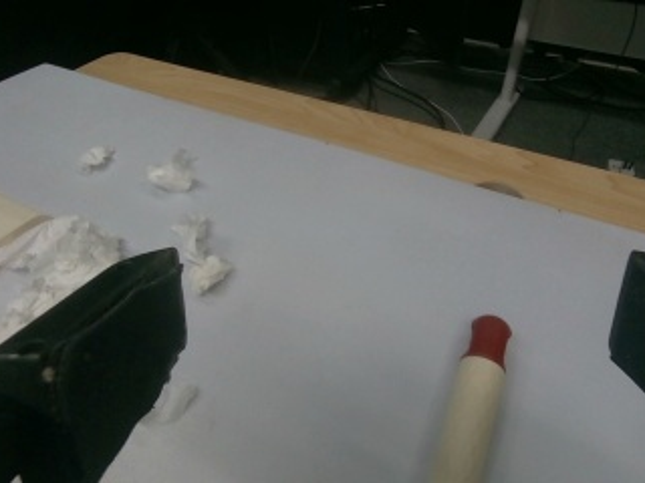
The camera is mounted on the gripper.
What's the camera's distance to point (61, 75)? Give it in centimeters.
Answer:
52.2 centimeters or so.
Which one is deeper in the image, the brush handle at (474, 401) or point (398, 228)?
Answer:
I'd go with point (398, 228).
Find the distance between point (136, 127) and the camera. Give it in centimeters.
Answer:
43.3 centimeters from the camera.
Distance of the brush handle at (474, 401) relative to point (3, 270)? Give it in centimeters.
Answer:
Around 31.4 centimeters, point to point.
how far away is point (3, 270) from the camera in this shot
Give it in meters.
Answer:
The camera is 0.311 meters from point (3, 270).
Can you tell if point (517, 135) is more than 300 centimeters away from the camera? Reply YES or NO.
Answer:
NO.
